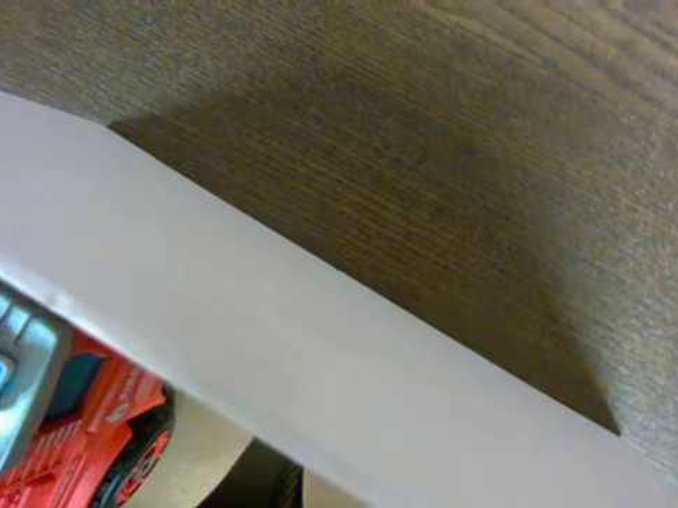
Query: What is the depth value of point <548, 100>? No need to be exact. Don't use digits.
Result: thirteen centimetres
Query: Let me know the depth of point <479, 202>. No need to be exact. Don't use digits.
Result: fourteen centimetres
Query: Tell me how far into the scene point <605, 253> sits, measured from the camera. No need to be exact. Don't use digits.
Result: thirteen centimetres
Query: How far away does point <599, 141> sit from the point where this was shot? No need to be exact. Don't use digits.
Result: thirteen centimetres
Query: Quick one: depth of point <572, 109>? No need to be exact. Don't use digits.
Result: thirteen centimetres
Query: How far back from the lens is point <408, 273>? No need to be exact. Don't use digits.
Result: fourteen centimetres
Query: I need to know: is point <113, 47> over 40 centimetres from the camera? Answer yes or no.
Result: no
